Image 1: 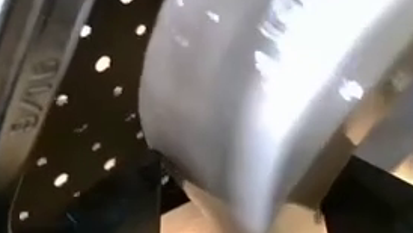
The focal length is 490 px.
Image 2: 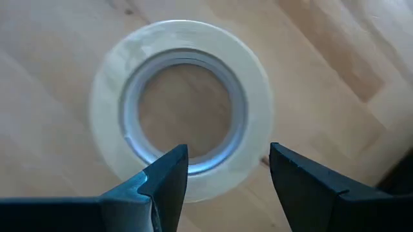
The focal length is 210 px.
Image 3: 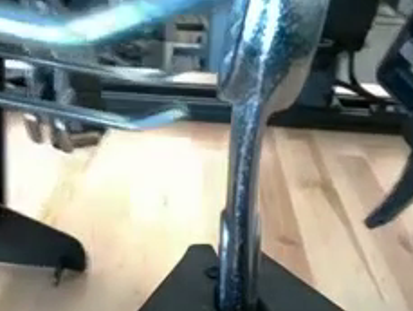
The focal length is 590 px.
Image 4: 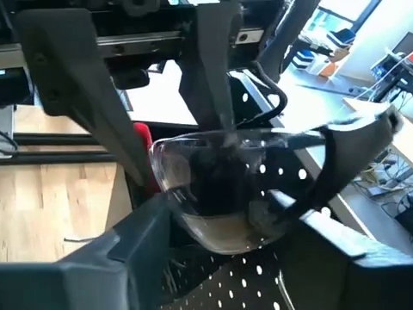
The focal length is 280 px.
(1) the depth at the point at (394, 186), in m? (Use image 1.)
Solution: 0.086
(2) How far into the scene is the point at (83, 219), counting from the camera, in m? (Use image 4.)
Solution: 0.526
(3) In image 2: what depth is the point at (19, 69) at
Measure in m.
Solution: 0.154
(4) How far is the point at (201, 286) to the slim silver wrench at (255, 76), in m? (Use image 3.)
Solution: 0.031
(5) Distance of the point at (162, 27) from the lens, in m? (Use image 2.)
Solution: 0.126
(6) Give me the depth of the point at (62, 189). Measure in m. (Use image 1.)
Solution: 0.191
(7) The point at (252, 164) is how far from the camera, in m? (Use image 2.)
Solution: 0.137
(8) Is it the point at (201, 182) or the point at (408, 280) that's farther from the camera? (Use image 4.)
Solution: point at (201, 182)
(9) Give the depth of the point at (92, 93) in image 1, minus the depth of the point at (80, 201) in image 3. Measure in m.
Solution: -0.298
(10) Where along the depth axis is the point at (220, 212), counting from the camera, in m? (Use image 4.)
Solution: 0.098
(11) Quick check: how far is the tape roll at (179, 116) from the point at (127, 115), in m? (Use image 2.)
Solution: 0.045
